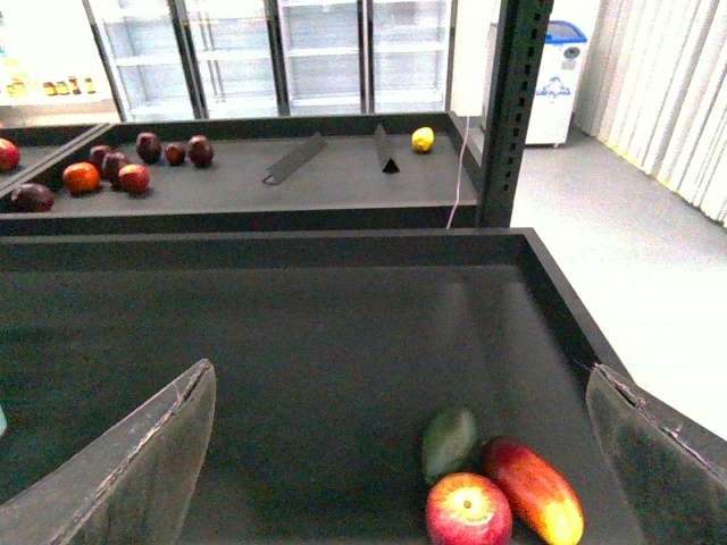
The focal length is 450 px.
For the jaws to reach the apple near (468, 510), they need to travel eighty-eight millimetres right, three hundred twenty-two millimetres down and one hundred seventy-five millimetres forward.
